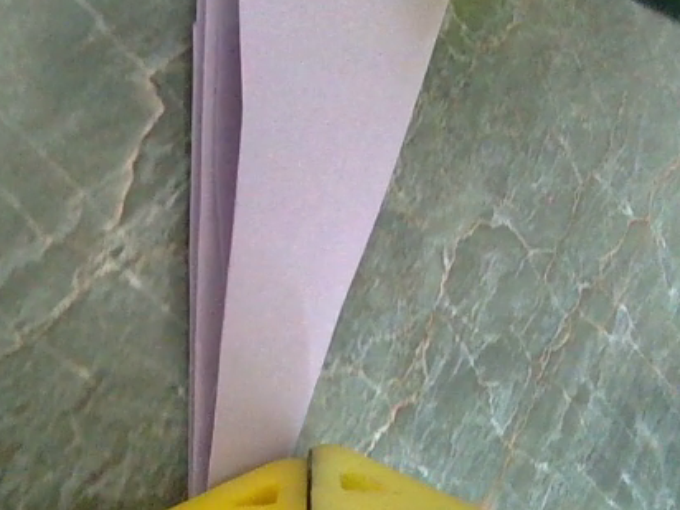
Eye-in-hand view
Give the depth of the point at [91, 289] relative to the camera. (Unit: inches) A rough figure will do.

Approx. 3 inches.

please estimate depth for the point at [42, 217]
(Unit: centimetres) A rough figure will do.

Approx. 7 centimetres.

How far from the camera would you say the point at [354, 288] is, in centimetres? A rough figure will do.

Approx. 10 centimetres.

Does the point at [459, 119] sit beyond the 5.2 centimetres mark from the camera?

Yes.

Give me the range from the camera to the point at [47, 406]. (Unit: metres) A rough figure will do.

Approx. 0.07 metres.

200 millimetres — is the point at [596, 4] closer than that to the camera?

Yes.

